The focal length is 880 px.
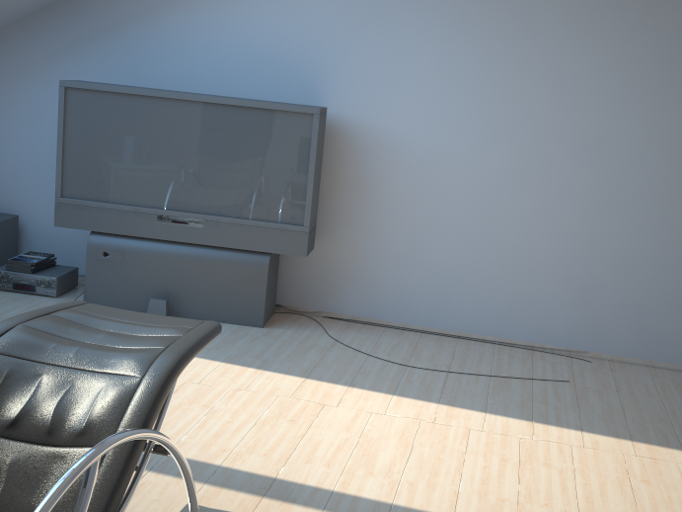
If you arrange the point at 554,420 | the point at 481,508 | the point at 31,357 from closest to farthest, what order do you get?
the point at 31,357 → the point at 481,508 → the point at 554,420

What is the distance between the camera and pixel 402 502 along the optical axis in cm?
354

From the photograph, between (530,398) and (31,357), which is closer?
(31,357)

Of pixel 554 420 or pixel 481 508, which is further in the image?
pixel 554 420

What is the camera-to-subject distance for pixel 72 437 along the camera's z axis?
2.64m

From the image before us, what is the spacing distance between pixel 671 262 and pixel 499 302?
113cm

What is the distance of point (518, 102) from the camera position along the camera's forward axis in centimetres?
558

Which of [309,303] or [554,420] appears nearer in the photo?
[554,420]

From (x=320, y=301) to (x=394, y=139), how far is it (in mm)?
1239

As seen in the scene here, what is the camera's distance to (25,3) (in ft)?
19.3

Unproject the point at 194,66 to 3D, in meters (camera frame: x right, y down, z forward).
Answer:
(-1.00, -1.29, 6.00)

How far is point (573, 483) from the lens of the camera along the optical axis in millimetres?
3860

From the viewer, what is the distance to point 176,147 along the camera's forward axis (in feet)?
18.5

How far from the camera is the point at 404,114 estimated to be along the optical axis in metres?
5.75

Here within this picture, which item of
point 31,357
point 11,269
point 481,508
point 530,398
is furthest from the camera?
point 11,269

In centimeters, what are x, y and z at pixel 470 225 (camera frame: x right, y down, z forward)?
(86, -20, 579)

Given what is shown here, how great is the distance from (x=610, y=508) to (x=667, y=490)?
1.29 feet

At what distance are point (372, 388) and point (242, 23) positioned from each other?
266 centimetres

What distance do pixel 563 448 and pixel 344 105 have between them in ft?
8.92

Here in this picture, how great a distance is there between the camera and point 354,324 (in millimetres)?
6012

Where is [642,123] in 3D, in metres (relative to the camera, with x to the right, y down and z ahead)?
(1.90, -0.84, 5.45)

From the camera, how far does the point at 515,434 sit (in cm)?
436

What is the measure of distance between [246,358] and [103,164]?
166 cm
